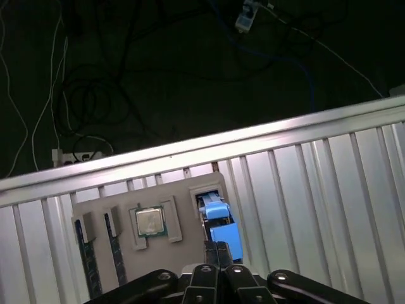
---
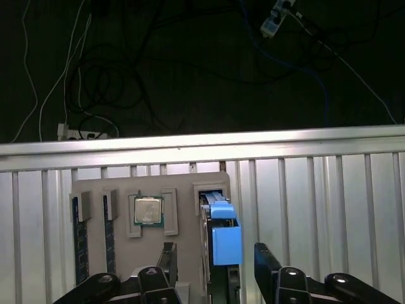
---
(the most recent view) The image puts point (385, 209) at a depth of 0.340m.
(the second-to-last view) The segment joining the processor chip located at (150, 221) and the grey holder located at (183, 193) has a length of 0.055m.
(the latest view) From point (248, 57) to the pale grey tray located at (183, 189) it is 1.030m.
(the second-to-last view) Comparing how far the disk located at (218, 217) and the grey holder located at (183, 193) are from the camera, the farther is the grey holder.
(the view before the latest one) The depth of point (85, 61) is 1.191m.
